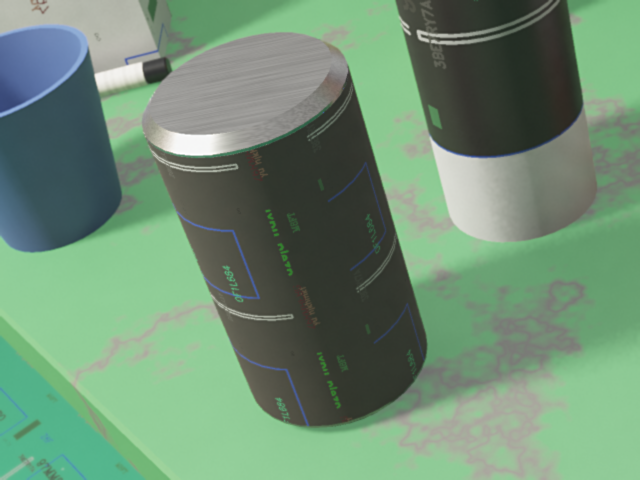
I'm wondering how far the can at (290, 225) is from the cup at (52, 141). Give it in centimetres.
Approximately 19.1 cm.
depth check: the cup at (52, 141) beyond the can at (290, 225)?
Yes.
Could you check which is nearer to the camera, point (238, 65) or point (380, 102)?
point (238, 65)
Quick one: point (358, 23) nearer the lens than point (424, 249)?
No.
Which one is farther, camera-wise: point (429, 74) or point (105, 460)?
Point (105, 460), it's more distant.
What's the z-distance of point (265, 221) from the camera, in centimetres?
About 37.0 cm from the camera.
